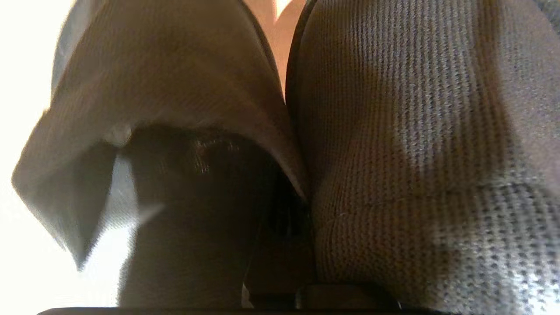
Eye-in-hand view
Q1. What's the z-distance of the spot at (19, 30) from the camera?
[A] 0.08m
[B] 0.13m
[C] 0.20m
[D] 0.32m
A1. C

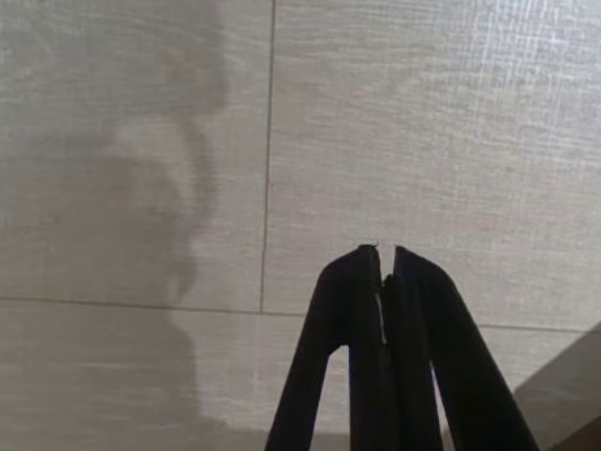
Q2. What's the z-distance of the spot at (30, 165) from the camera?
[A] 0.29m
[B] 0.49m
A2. B

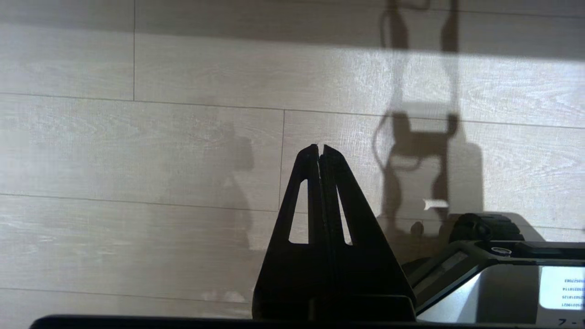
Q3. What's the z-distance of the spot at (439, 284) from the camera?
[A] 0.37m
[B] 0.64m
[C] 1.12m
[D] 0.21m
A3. A

